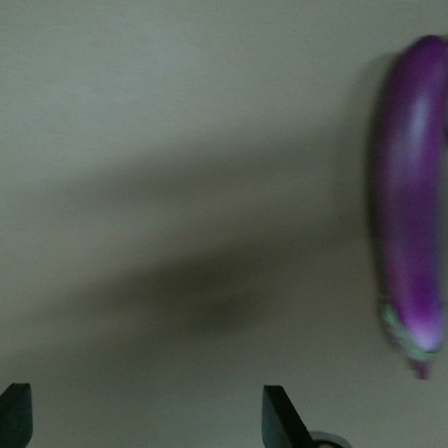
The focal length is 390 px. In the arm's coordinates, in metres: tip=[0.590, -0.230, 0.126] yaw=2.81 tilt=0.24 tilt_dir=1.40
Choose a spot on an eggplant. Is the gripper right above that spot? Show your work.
Eggplant: pixel (414, 200)
Going straight down, the gripper lands at: (152, 273)
Offset right in the image ≈ 0.171 m
Offset up in the image ≈ 0.057 m
Image right, in the arm's axes = (cos(yaw), sin(yaw)) = (cos(2.81), sin(2.81)) = (-0.946, 0.326)
Image up, in the arm's axes = (-sin(yaw), cos(yaw)) = (-0.326, -0.946)
Move = offset right · image right + offset up · image up = 0.171 · (-0.946, 0.326) + 0.057 · (-0.326, -0.946) = (-0.180, 0.002) m
Target = tip + move = (0.590, -0.230) + (-0.180, 0.002) = (0.410, -0.228) m
Length of the move = √((-0.180)² + 0.002²) = 0.180 m
Lined up (within 0.02 m)? 0.180 ≥ 0.02, so no
